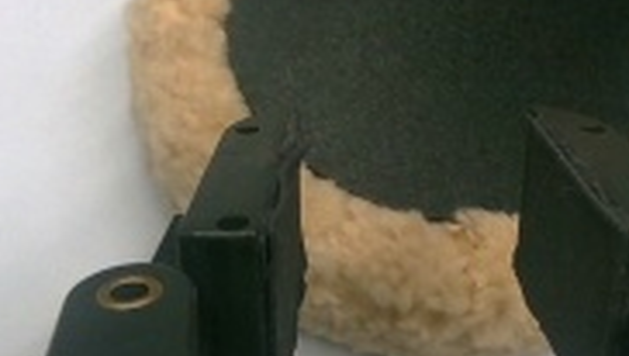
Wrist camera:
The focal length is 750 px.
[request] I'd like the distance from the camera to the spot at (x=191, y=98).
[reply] about 0.15 m
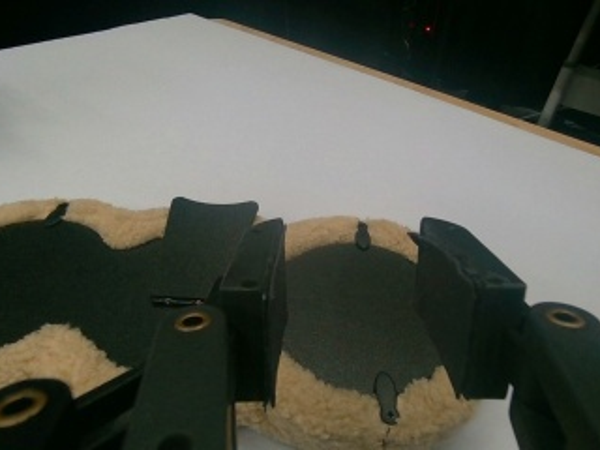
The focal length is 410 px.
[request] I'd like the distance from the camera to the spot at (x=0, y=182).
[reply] about 0.30 m
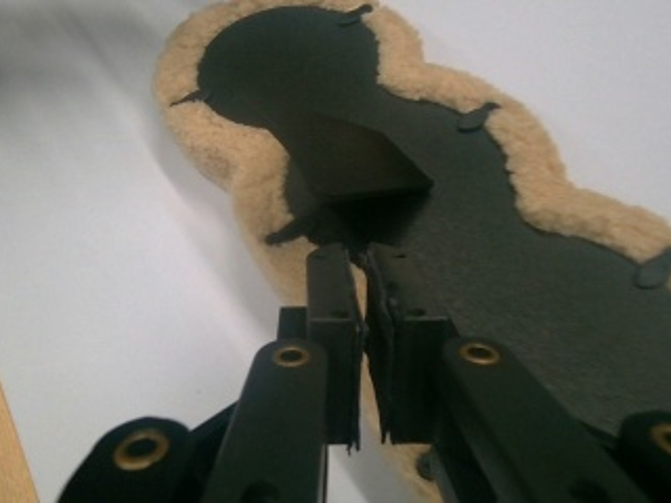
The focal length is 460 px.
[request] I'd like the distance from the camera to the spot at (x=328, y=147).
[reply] about 0.19 m
